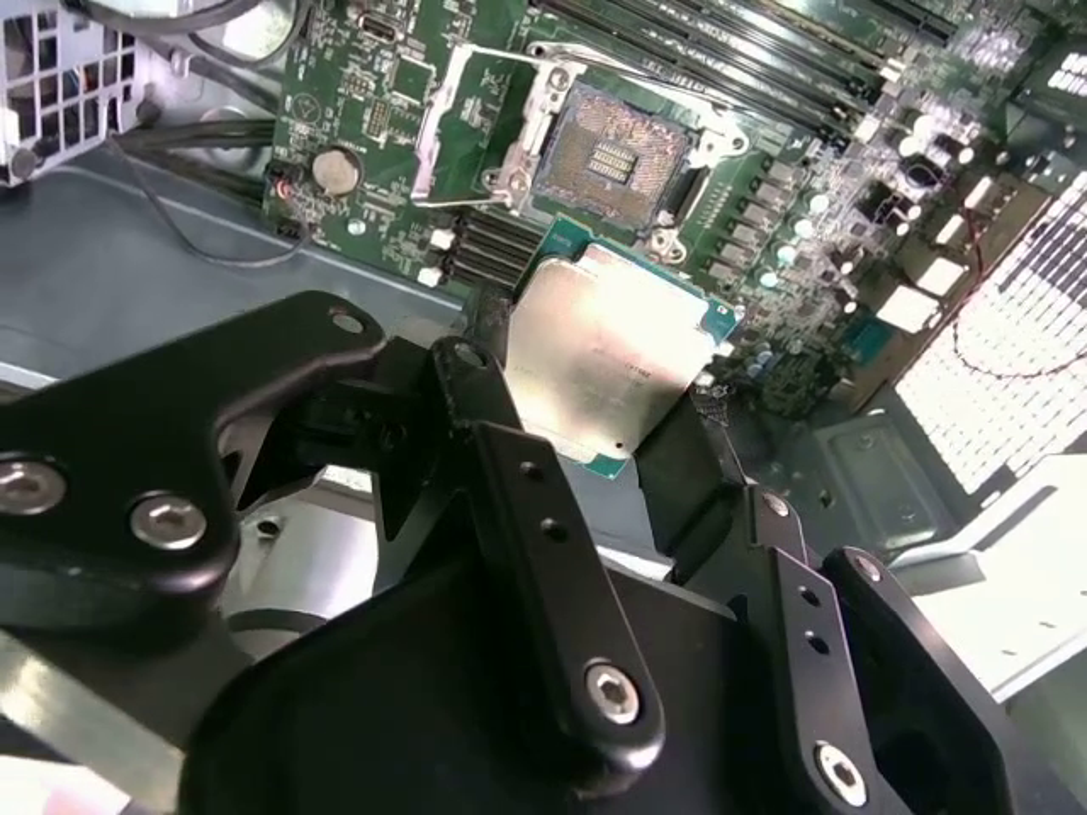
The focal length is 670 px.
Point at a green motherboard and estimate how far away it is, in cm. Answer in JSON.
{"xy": [765, 145], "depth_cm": 29.2}
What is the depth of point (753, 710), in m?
0.08
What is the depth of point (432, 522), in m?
0.10
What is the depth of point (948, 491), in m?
0.27
